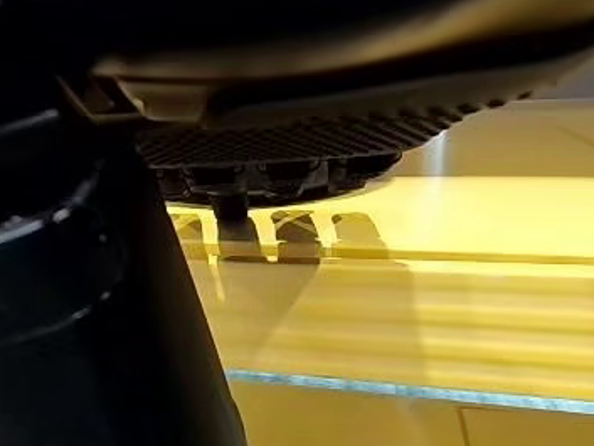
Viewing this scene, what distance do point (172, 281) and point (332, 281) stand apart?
83mm

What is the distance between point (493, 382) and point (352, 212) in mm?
65

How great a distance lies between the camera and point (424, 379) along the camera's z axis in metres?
0.148

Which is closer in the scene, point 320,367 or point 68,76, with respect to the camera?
point 68,76

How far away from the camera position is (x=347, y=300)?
0.484ft

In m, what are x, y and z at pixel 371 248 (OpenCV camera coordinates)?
(0.021, 0.007, 0.147)

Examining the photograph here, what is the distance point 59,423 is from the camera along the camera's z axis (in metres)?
0.059

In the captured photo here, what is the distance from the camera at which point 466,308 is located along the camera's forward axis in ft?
0.471

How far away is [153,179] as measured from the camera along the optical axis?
0.070m

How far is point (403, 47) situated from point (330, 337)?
0.105m

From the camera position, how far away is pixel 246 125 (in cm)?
6.8

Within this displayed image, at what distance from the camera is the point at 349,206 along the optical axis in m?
0.174

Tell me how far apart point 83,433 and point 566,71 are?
7.6cm

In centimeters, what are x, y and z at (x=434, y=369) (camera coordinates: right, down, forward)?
(3.9, 4.2, 14.7)

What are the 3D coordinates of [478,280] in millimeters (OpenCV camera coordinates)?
(48, 16, 142)

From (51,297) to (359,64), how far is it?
0.142ft

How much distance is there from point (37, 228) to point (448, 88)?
50 millimetres

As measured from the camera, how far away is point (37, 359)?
0.057 meters

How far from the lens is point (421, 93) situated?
65mm
